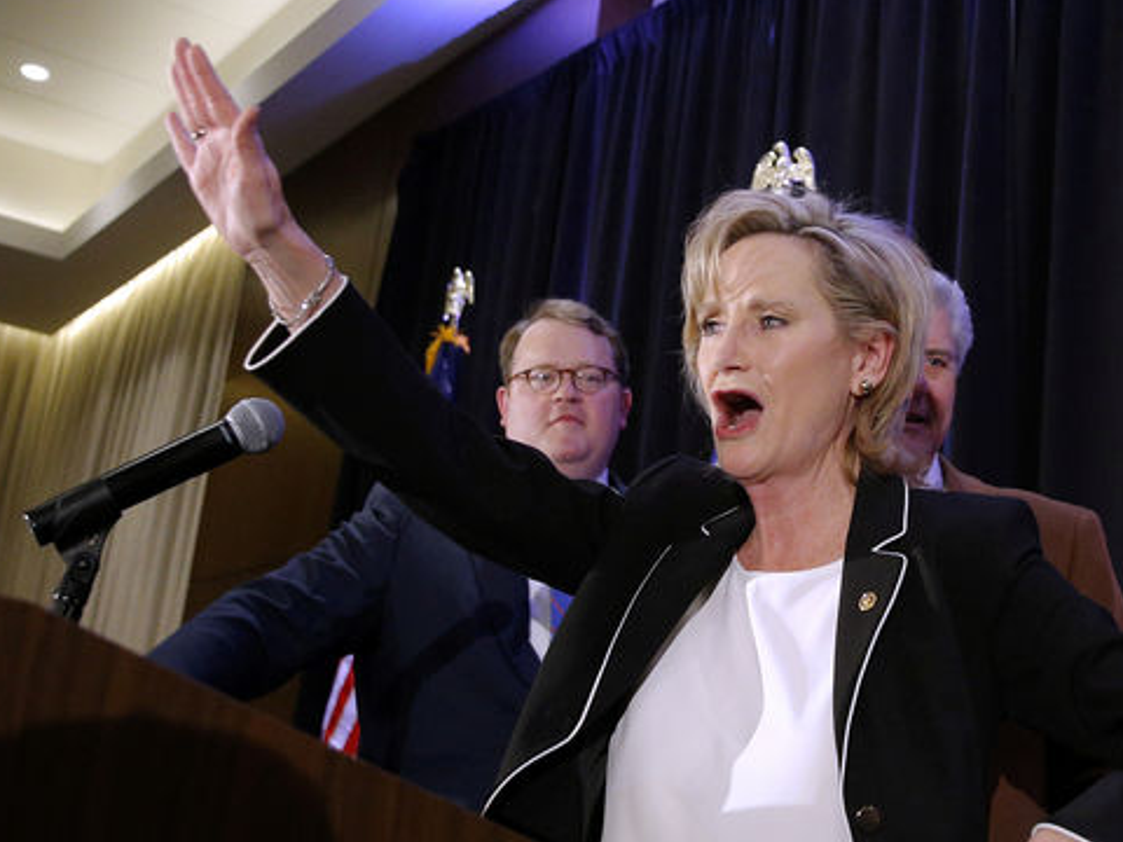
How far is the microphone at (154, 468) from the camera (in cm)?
135.1
